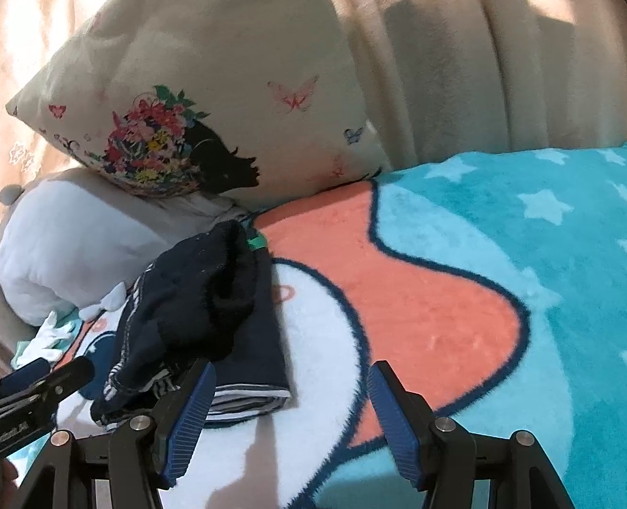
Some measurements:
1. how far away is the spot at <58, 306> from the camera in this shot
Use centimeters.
Around 31.6 cm.
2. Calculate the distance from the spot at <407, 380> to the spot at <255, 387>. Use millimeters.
82 mm
